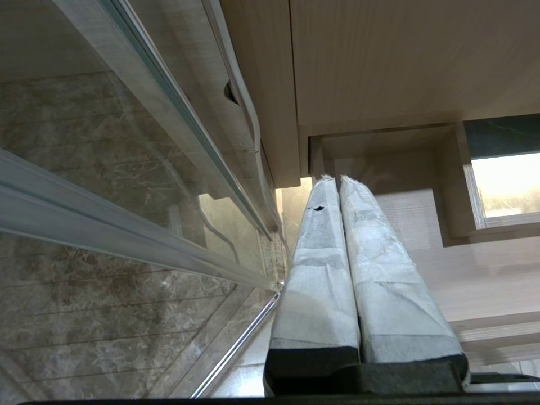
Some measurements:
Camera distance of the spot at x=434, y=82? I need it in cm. 44.1 centimetres.
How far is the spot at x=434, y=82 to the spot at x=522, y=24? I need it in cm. 11.2 centimetres.
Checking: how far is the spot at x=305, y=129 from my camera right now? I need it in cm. 57.5 centimetres.
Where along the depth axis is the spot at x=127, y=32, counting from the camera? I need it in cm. 21.4 centimetres.
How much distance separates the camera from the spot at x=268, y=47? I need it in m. 0.362 metres.
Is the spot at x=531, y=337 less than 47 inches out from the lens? Yes.
